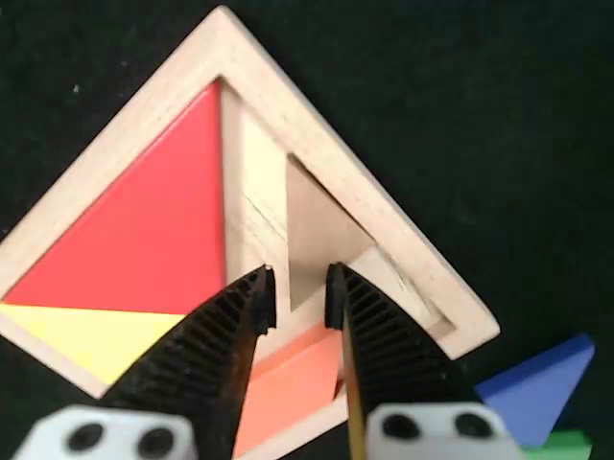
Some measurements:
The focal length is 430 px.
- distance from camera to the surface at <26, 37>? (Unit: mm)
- About 107 millimetres.
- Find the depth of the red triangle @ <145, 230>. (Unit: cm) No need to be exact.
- Approximately 12 centimetres.
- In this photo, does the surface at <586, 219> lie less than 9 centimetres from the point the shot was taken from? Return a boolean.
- false
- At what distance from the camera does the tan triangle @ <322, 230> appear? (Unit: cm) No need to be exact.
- It's about 13 centimetres away.
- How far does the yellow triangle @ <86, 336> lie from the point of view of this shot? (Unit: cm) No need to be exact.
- That's 14 centimetres.
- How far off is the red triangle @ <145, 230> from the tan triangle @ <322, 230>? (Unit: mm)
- Straight line: 50 millimetres.
